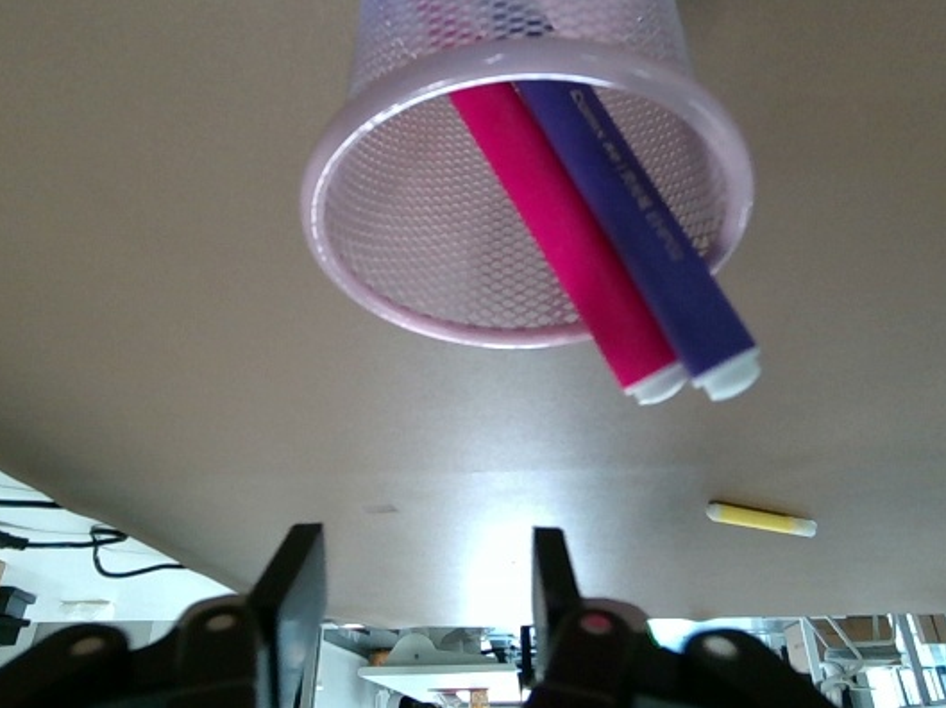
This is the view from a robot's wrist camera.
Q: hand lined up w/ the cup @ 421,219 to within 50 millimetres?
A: No.
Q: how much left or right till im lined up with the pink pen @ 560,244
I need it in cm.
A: Right 2.7 centimetres.
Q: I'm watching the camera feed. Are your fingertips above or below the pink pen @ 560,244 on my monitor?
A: Below.
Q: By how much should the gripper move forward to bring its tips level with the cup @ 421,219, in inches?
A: 0.7 inches.
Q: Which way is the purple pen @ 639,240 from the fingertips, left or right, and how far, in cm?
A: Right 4.0 centimetres.
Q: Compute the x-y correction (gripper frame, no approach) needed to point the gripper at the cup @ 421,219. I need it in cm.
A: Left 0.3 centimetres; up 8.2 centimetres.
